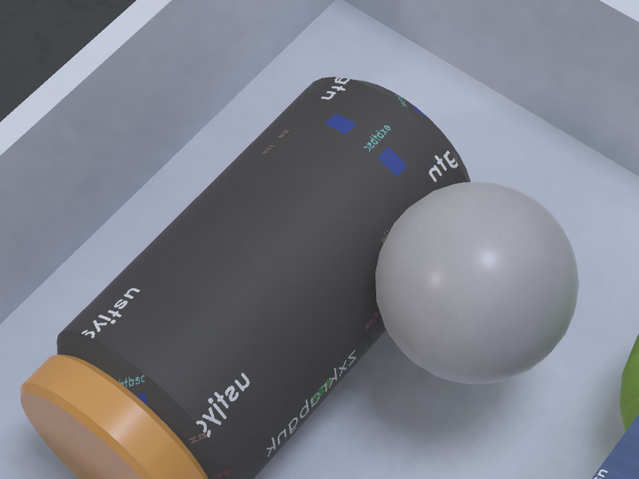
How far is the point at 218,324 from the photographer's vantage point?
1.391ft

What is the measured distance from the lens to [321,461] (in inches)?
18.70

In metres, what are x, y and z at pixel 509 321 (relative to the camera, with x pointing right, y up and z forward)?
(0.050, -0.022, 0.409)

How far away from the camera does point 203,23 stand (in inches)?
19.87

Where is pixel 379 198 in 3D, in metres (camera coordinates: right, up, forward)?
(0.017, 0.012, 0.449)

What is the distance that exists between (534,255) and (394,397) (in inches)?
3.69

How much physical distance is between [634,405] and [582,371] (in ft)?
0.187

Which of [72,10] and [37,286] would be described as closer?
[37,286]

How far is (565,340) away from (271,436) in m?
0.112

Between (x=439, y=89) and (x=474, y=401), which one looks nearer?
(x=474, y=401)

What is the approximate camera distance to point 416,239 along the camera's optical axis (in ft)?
1.366

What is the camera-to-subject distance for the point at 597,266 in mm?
509

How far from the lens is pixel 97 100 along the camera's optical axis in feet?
1.568

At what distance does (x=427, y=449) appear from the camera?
0.476 meters

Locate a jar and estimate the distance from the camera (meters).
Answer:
(244,297), 0.428 meters

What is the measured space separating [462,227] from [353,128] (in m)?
0.060

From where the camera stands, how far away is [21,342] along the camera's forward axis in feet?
1.642

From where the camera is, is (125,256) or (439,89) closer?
(125,256)
